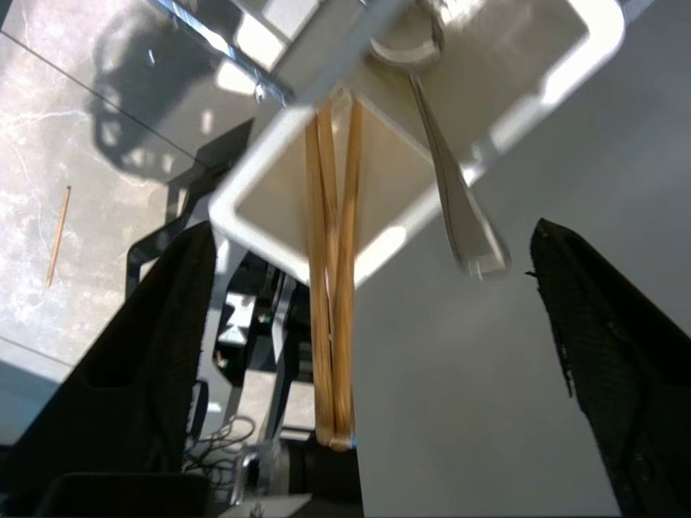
Prompt: Quick one: the thin stick seen at (57, 237) nearer the lens than the chopsticks seen at (334, 289)?
Response: Nope.

Prompt: The spot at pixel (35, 147) or the white cutlery holder seen at (594, 35), which one's closer?
Response: white cutlery holder seen at (594, 35)

Prompt: For this image, is the spot at pixel (4, 413) less than 48 cm away from the camera?
Response: Nope.

Prompt: How far off is the chopsticks seen at (334, 289) from the thin stick seen at (57, 237)? In centimeters, please. No need to be exact. Leave out the unit.
Response: 87

Prompt: What's the depth to the spot at pixel (222, 133)? In centimeters, please. No need to be exact. Leave out the unit.
Response: 81

Prompt: Tell me the distance from the viewpoint to the spot at pixel (585, 14). In centimeters, please. No need to be exact. Leave out the unit.
Response: 17

Prompt: Straight-line distance, the spot at pixel (4, 413) to the white cutlery holder seen at (594, 35)? In centimeters, please. No need to be exact. Leave out the unit.
Response: 146

